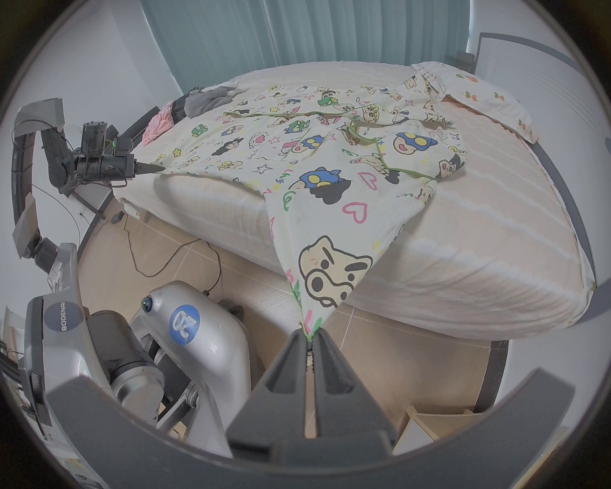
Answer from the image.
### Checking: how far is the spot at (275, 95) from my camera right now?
approximately 38.8 centimeters

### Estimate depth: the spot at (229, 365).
approximately 27.6 centimeters

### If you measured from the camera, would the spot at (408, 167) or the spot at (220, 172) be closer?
the spot at (408, 167)

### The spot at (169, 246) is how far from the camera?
approximately 76.5 centimeters

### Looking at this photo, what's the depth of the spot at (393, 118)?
approximately 23.3 centimeters

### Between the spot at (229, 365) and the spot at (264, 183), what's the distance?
approximately 35.1 centimeters

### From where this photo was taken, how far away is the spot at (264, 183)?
approximately 17.2 centimeters

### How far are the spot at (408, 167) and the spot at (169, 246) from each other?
approximately 107.4 centimeters

